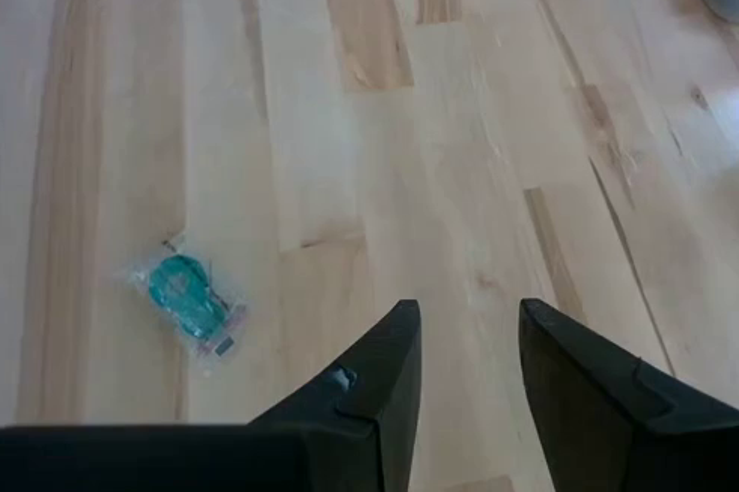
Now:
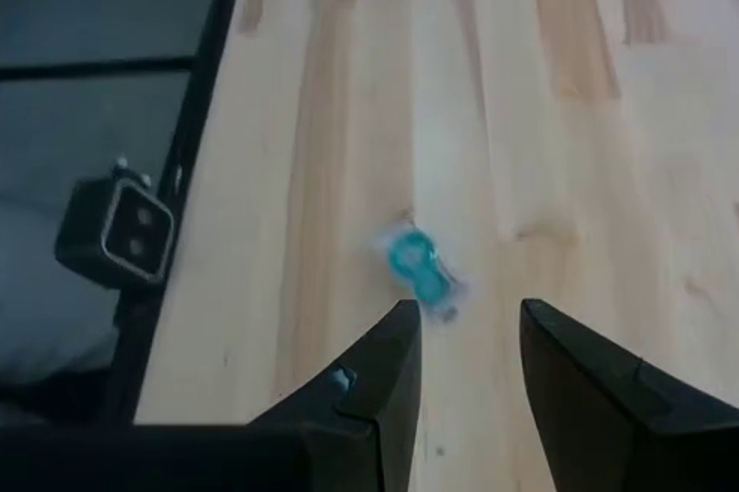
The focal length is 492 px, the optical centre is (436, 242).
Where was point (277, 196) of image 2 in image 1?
[13, 227]
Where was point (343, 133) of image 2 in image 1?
[98, 143]
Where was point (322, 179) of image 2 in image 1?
[72, 202]
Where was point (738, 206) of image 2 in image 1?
[527, 193]
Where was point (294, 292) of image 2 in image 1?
[36, 343]
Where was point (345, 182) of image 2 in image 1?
[101, 203]
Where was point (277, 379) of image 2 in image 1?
hidden
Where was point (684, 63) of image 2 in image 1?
[476, 43]
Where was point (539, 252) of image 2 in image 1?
[325, 261]
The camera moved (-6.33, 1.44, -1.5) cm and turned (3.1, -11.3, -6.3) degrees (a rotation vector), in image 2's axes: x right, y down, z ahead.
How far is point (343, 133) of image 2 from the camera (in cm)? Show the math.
Match in image 1: (98, 143)
Lens distortion: small
Without the rotation = (98, 143) rotated by (-3.1, 11.3, 6.3) degrees = (237, 152)
Shift in x = 237 - 343 = -106 px
Pixels from centre = 237 - 436 = -199 px
Depth = (focal length * move right - pixels from centre * move ahead) / shift = (492 * (-6.33) - (-199) * (-1.5)) / (-106) = (-3114.36 - 298.5) / (-106) = -3412.86 / (-106) = 32.2 cm
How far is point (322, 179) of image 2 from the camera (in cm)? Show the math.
Match in image 1: (72, 202)
Lens distortion: small
Without the rotation = (72, 202) rotated by (-3.1, 11.3, 6.3) degrees = (210, 202)
Shift in x = 210 - 322 = -112 px
Pixels from centre = 210 - 436 = -226 px
Depth = (focal length * move right - pixels from centre * move ahead) / shift = (492 * (-6.33) - (-226) * (-1.5)) / (-112) = (-3114.36 - 339) / (-112) = -3453.36 / (-112) = 30.8 cm
